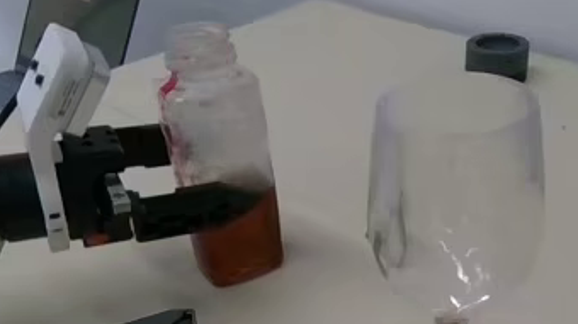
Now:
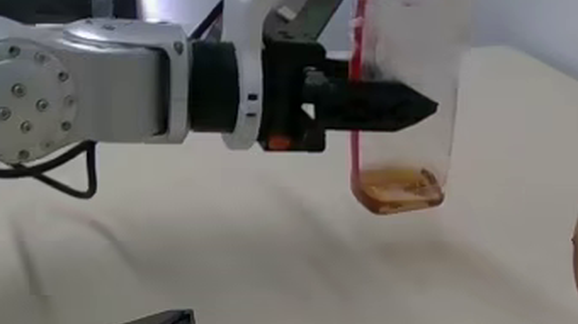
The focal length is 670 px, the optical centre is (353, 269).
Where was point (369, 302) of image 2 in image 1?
[232, 323]
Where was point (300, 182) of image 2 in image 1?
hidden
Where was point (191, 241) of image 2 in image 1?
[43, 315]
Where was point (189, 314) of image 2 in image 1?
on the gripper
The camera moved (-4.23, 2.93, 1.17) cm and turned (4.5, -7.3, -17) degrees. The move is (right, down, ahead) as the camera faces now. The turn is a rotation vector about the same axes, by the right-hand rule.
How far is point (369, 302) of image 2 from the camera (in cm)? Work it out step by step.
Same point in image 1: (232, 323)
Lens distortion: small
Without the rotation = (232, 323) rotated by (-4.5, 7.3, 17) degrees = (299, 349)
Disparity in x = 299 − 369 = -70 px
Pixels from centre = 299 − 353 = -54 px
Depth = (focal length × move right − pixels from centre × move ahead) ÷ disparity = (670 × (-4.23) − (-54) × 1.17) ÷ (-70) = (-2834.1 − (-63.18)) ÷ (-70) = -2770.92 ÷ (-70) = 39.6 cm
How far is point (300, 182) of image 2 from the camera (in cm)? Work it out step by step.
Same point in image 1: hidden, so can't triangulate
Estimated depth ≈ 50.3 cm
